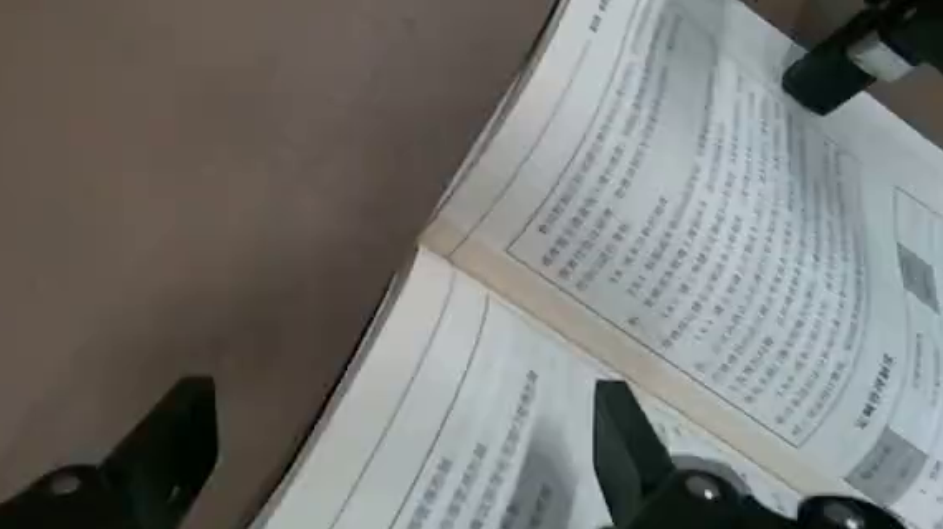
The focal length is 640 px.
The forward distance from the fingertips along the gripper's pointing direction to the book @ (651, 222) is 4.6 cm.
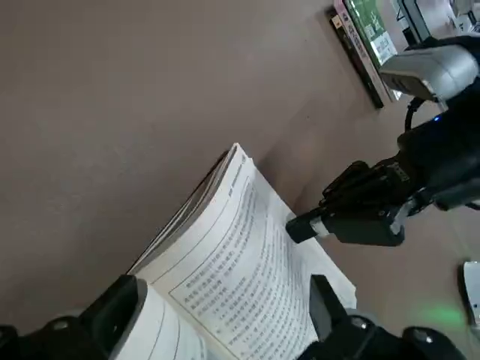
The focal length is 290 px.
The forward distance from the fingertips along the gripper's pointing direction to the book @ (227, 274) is 4.6 cm.
